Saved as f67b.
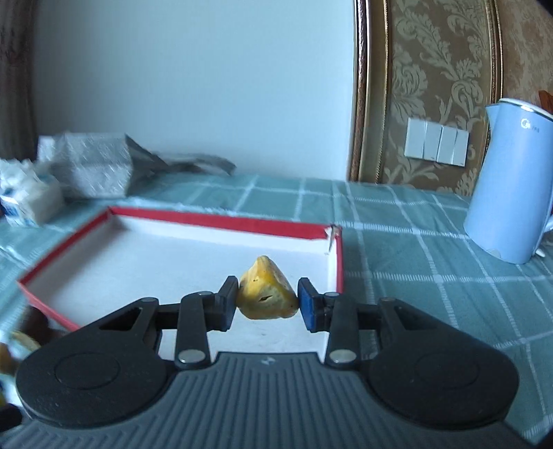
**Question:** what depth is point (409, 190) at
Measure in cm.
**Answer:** ~47.1 centimetres

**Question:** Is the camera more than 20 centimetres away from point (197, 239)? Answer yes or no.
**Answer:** yes

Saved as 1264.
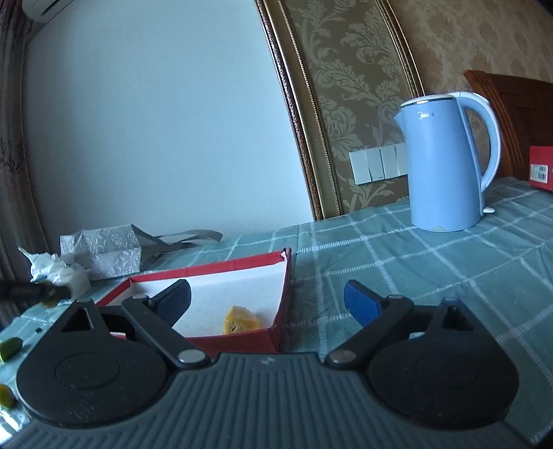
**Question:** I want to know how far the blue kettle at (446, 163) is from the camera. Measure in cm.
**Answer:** ~34.5 centimetres

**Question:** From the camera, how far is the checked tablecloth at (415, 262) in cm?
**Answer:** ~31.0 centimetres

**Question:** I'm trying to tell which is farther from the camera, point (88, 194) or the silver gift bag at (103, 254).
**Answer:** point (88, 194)

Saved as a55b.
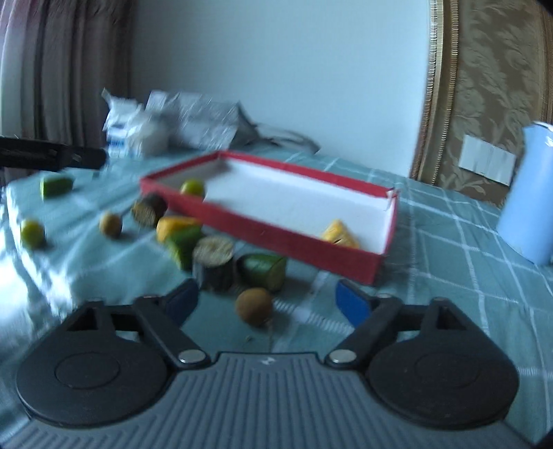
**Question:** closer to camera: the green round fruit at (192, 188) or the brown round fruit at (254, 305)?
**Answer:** the brown round fruit

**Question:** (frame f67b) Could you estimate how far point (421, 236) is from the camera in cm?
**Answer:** ~31.7 centimetres

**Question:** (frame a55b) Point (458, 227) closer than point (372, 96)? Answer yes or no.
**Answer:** yes

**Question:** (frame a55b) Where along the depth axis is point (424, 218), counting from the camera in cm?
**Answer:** ~35.3 centimetres

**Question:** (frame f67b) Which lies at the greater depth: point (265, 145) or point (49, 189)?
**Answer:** point (265, 145)

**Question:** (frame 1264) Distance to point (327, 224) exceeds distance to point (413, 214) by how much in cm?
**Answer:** ~15.0 centimetres

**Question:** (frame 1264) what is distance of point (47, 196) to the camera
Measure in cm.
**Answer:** ~89.3 centimetres

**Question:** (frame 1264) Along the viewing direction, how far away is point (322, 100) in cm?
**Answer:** ~62.7 centimetres

